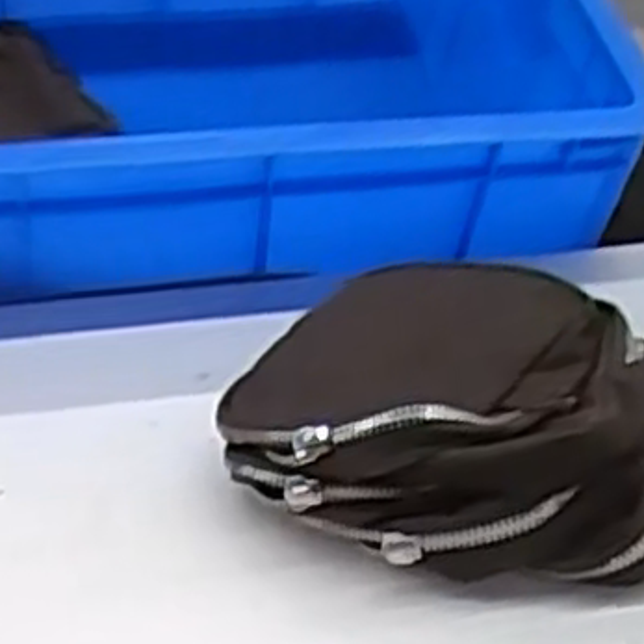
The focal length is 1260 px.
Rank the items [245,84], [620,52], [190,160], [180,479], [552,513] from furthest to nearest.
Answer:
[245,84]
[620,52]
[190,160]
[180,479]
[552,513]

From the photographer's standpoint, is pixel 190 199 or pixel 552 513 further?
pixel 190 199

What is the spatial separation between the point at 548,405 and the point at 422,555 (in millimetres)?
71

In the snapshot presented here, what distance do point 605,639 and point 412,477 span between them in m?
0.08

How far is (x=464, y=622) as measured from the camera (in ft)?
1.31

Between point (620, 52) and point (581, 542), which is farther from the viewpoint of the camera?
point (620, 52)

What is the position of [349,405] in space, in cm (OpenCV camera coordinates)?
(0.9, 2.8, 42.8)

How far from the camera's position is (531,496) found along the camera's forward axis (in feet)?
1.33

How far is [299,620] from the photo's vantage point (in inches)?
15.97

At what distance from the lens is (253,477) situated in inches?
17.28

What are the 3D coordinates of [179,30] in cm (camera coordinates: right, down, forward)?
(-10.6, -21.6, 91.8)

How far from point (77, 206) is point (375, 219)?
14.9 centimetres

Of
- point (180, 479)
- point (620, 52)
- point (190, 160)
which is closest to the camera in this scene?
point (180, 479)

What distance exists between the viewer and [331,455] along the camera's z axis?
41.8 cm

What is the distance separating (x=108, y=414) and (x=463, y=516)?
167 millimetres

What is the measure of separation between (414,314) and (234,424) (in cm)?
8.5

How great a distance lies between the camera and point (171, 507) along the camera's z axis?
44.6 cm

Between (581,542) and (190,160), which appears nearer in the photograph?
(581,542)

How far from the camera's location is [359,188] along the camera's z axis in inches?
23.91

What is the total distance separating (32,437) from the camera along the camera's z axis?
49.0 cm

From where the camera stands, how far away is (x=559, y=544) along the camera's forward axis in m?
0.41

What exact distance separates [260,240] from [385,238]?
6.5cm

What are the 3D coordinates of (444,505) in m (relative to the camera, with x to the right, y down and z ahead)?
(0.039, 0.059, 0.408)
